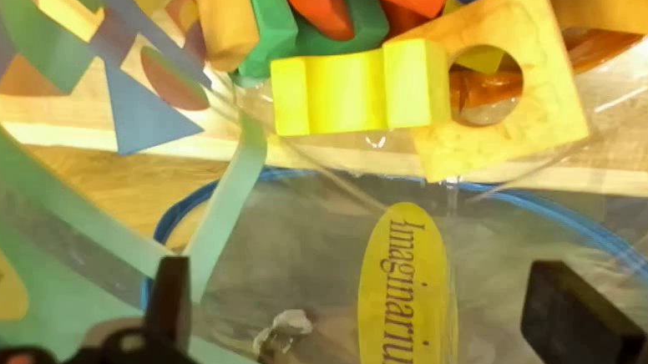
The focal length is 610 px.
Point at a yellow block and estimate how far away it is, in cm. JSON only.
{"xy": [351, 93], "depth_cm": 28.9}
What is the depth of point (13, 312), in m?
0.188
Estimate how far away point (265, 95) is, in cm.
32.9
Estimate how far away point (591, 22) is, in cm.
29.4
